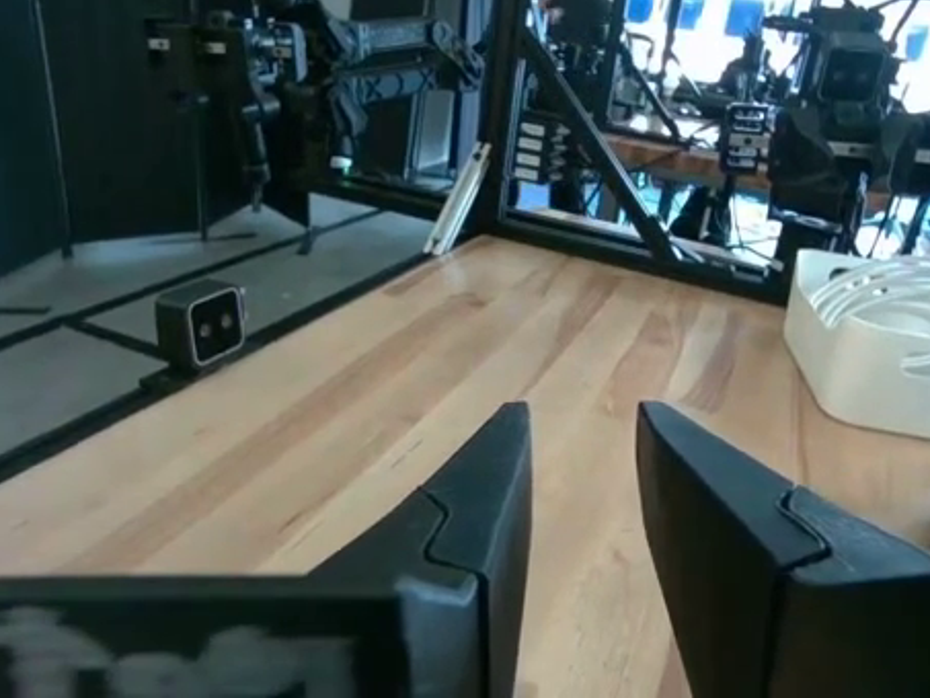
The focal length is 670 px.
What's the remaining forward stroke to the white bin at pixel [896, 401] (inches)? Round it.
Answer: roughly 13 in
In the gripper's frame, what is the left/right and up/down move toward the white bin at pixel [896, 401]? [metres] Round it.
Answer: right: 0.25 m and down: 0.16 m
